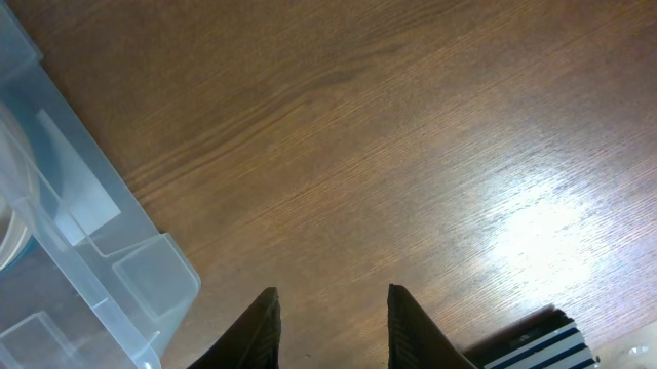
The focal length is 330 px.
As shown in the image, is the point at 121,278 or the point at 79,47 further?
the point at 121,278

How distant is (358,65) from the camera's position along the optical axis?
316 mm

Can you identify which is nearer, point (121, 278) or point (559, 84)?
point (559, 84)

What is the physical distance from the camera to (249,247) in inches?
13.56

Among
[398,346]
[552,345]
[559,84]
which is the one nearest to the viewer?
[398,346]

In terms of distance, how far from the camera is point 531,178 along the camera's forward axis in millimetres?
329

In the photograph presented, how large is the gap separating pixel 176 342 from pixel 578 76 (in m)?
0.493

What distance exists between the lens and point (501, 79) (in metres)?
0.315

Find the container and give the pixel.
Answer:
[71, 236]

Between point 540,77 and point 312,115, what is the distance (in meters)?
0.220

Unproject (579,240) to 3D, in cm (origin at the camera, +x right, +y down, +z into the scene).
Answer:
(26.0, 5.8, 33.7)

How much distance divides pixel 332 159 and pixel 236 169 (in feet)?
0.314

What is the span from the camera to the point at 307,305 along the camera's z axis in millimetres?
353

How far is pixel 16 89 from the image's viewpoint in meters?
0.321

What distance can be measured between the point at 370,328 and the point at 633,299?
278 millimetres

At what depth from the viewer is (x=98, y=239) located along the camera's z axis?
34.3 cm

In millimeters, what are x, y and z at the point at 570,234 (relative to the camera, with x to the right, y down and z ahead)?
(250, 52, 337)

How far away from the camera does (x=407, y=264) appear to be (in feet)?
1.129
